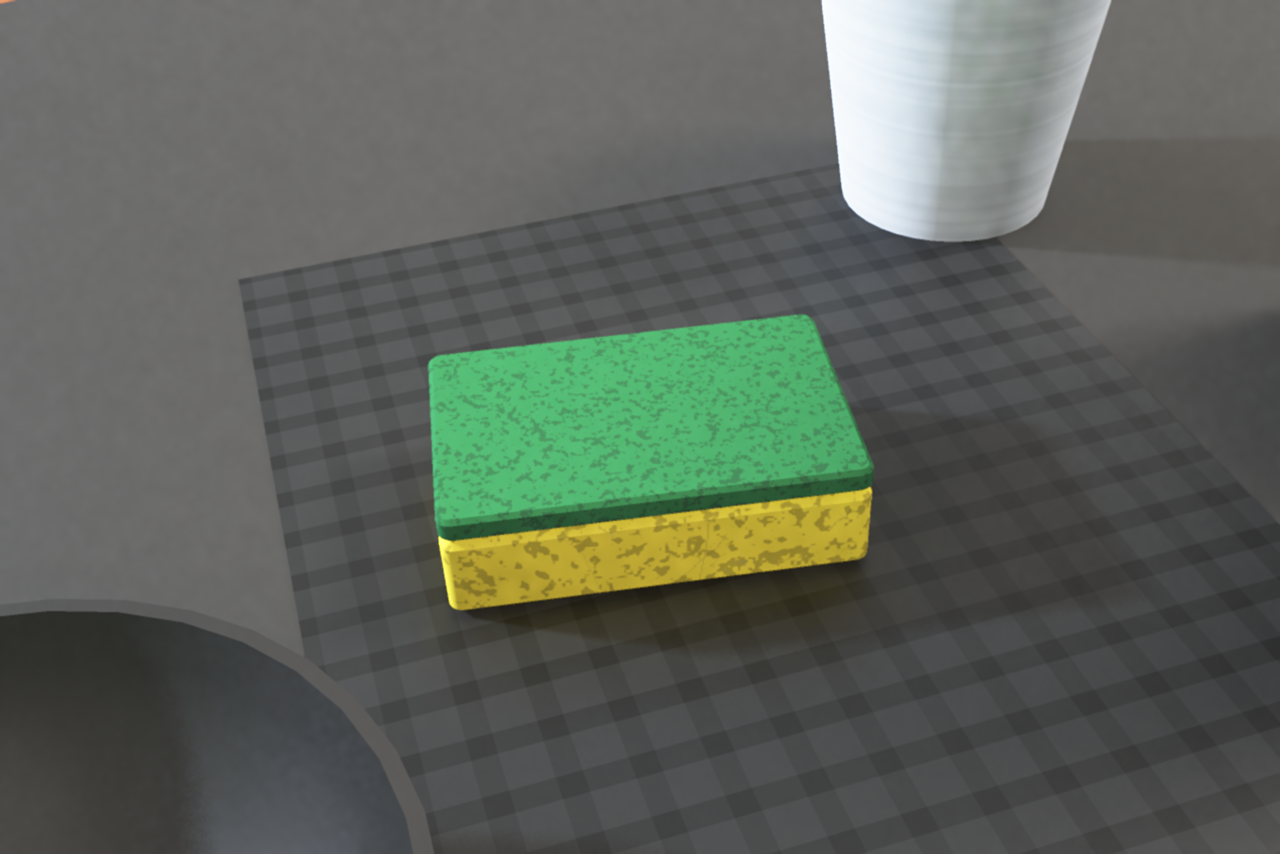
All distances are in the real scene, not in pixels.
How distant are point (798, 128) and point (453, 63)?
13.5 cm

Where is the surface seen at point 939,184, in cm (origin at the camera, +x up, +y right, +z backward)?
(6.8, 8.4, -40.7)

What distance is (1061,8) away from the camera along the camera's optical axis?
1.212 feet

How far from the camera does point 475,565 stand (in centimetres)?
30.2

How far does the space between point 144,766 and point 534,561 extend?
0.284ft

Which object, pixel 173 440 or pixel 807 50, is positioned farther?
pixel 807 50

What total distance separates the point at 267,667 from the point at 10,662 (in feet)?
0.167

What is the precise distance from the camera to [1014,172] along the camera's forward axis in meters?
0.406

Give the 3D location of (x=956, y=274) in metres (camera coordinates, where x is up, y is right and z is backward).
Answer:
(0.043, 0.089, -0.407)

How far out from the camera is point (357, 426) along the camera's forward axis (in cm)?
36.4

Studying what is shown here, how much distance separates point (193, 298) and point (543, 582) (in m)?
0.166

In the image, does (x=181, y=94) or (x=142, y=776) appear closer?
(x=142, y=776)

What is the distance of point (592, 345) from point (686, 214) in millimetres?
111

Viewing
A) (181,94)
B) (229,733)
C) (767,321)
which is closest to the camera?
(229,733)

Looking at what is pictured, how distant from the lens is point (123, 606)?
25.7 cm

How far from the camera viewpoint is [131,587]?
322 mm

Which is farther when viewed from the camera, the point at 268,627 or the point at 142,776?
the point at 268,627

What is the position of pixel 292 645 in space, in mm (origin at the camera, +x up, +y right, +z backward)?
(-46, -74, -307)

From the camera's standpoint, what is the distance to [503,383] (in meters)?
0.330

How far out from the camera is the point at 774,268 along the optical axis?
413 millimetres

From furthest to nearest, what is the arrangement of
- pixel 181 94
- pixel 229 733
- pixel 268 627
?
pixel 181 94
pixel 268 627
pixel 229 733

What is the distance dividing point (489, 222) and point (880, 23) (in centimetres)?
13.2

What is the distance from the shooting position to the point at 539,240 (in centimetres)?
43.0
